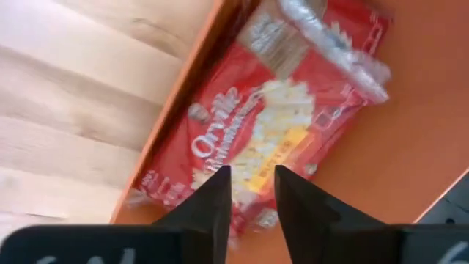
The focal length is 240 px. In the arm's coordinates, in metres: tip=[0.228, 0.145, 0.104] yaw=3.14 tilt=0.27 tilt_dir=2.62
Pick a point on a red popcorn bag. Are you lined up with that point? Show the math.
Red popcorn bag: at (249, 139)
Spot straight below the gripper: (231, 126)
Gap right in the picture ≈ 0.012 m
Gap up in the picture ≈ -0.011 m
Picture right, in the arm's axes = (cos(yaw), sin(yaw)) = (cos(3.14), sin(3.14)) = (-1.000, 0.002)
Picture up, in the arm's axes = (-sin(yaw), cos(yaw)) = (-0.002, -1.000)
Move = gap right * picture right + gap up * picture up = 0.012 * (-1.000, 0.002) + (-0.011) * (-0.002, -1.000) = (-0.012, 0.011) m
New position = tip + move = (0.228, 0.145) + (-0.012, 0.011) = (0.216, 0.156) m
Distance to move = sqrt((-0.012)^2 + 0.011^2) = 0.016 m
Lined up (within 0.02 m)? 0.016 < 0.02, so yes
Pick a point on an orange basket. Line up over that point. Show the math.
Orange basket: at (410, 153)
Spot straight below the gripper: (231, 126)
Gap right in the picture ≈ 0.132 m
Gap up in the picture ≈ -0.028 m
Picture right, in the arm's axes = (cos(yaw), sin(yaw)) = (cos(3.14), sin(3.14)) = (-1.000, 0.002)
Picture up, in the arm's axes = (-sin(yaw), cos(yaw)) = (-0.002, -1.000)
Move = gap right * picture right + gap up * picture up = 0.132 * (-1.000, 0.002) + (-0.028) * (-0.002, -1.000) = (-0.132, 0.028) m
New position = tip + move = (0.228, 0.145) + (-0.132, 0.028) = (0.096, 0.173) m
Distance to move = sqrt((-0.132)^2 + 0.028^2) = 0.135 m
Already lined up (within 0.02 m)? 0.135 >= 0.02, so no
